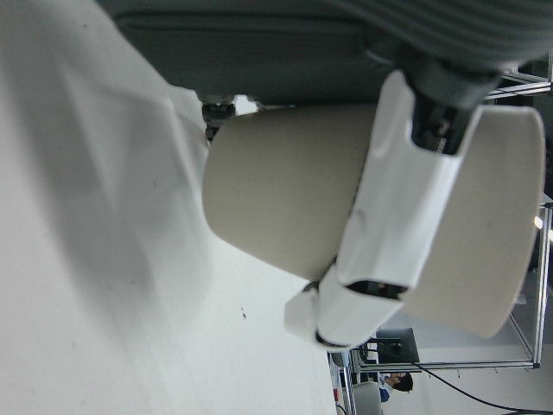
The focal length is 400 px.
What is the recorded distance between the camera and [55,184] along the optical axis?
126mm

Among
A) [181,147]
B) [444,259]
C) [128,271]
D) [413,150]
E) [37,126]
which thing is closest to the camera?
[413,150]

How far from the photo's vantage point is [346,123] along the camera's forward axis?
10.8cm

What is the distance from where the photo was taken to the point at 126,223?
0.160 meters

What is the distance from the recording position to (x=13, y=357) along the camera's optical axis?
4.15 inches

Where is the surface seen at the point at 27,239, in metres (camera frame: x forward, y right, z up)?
(0.113, -0.071, -0.009)

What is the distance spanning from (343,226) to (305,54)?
0.045m

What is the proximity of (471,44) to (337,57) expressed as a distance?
0.091 ft

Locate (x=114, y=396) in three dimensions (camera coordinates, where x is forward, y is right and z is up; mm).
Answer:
(143, -59, -69)

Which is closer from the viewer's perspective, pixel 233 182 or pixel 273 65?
pixel 273 65

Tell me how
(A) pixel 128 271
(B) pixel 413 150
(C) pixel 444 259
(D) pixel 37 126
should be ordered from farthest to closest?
(A) pixel 128 271
(D) pixel 37 126
(C) pixel 444 259
(B) pixel 413 150

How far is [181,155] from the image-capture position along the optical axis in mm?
215

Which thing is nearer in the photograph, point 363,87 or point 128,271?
point 363,87

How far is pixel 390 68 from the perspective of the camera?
0.271 ft

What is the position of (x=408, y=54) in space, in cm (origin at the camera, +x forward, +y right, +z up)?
(7.2, 2.4, 2.7)

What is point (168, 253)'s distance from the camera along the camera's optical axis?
190 millimetres

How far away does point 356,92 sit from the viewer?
103 mm

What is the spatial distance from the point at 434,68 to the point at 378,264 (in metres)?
0.039

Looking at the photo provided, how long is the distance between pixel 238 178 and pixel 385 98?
5.6 centimetres

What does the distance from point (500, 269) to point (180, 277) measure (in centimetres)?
14.8

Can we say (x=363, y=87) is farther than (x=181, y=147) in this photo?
No

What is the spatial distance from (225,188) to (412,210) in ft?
0.210

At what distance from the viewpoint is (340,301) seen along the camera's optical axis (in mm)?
95
